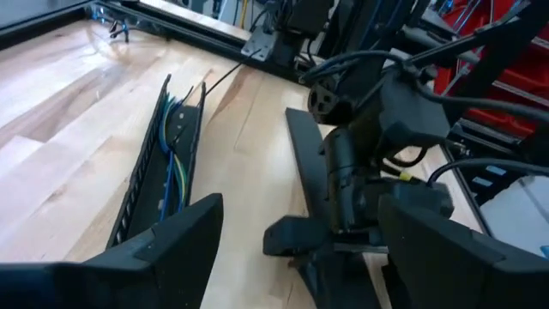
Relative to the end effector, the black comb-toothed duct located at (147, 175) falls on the left.
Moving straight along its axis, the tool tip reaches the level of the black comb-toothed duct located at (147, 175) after 7 in.
